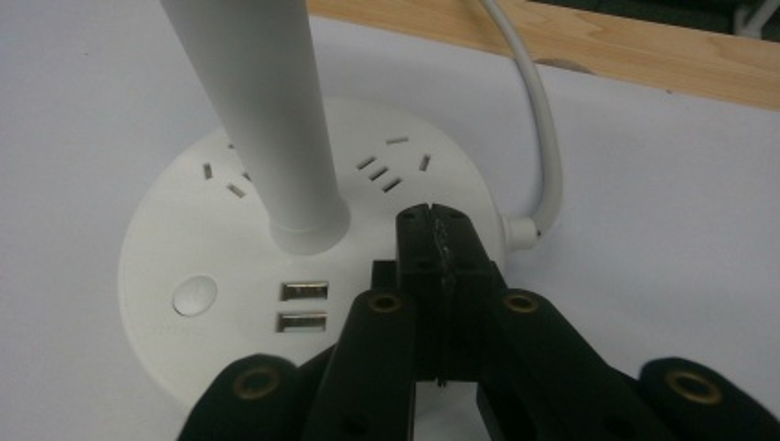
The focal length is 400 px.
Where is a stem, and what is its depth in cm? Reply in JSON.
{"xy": [258, 111], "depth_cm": 7.6}
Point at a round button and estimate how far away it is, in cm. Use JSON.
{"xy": [195, 296], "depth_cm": 11.0}
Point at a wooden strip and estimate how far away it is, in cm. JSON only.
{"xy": [589, 41], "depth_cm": 25.4}
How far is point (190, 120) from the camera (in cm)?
19.1
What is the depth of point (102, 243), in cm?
15.4
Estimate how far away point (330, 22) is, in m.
0.234
